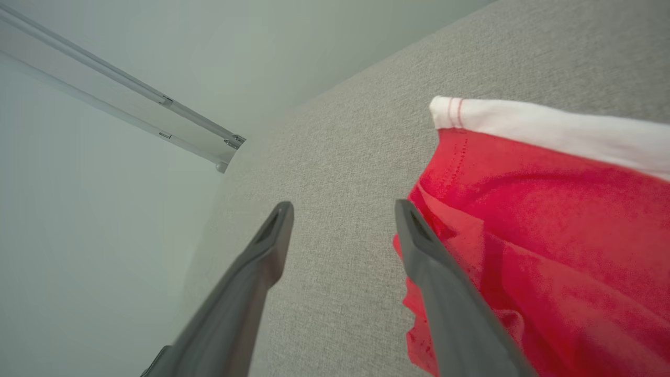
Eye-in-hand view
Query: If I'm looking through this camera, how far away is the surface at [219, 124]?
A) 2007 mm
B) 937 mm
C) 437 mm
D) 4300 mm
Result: B)
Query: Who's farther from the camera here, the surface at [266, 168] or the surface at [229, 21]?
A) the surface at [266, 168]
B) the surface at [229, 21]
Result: B)
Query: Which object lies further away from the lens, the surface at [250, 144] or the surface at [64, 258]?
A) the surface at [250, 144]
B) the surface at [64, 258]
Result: B)
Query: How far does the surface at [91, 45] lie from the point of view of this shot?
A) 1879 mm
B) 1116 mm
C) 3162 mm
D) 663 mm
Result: D)
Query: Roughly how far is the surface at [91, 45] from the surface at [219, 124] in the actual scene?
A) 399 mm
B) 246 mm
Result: A)
